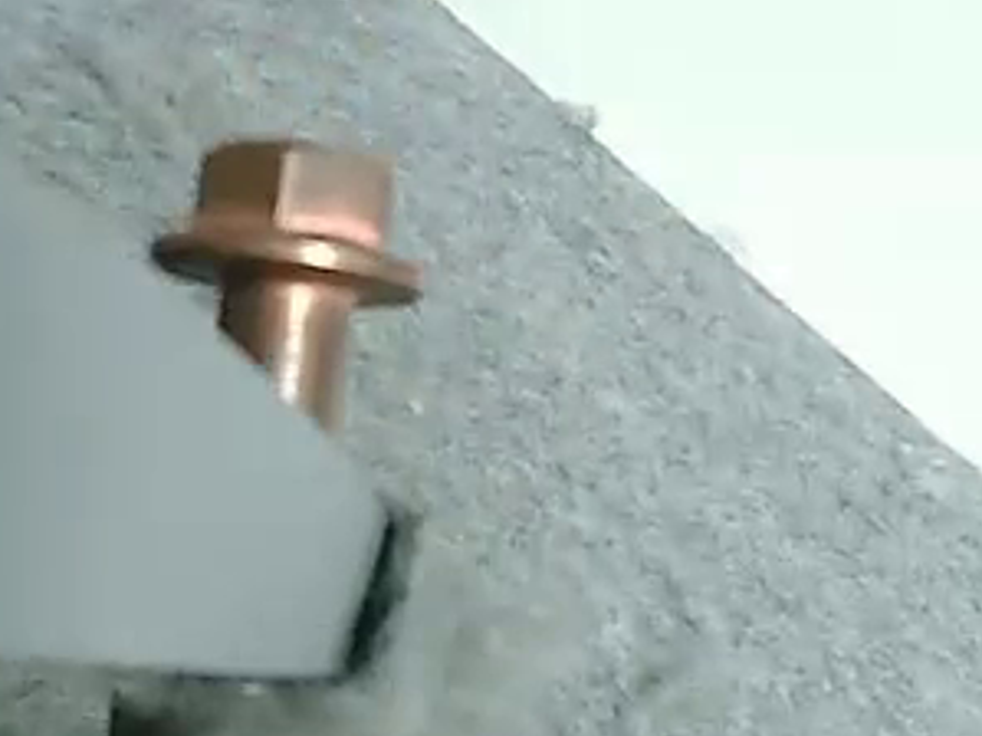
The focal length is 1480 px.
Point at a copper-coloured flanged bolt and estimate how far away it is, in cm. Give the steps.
Location: (290, 215)
Edges: (197, 197), (370, 303)
Size in the image = sqrt((370 - 197)^2 + (303 - 197)^2) = 203 px
True size: about 1.6 cm
Depth = focal length * true size / size in the image = 1480 * 1.6 / 203 = 11.7 cm
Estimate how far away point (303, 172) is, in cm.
11.1
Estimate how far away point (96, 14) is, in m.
0.38
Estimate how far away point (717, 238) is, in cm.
45.9
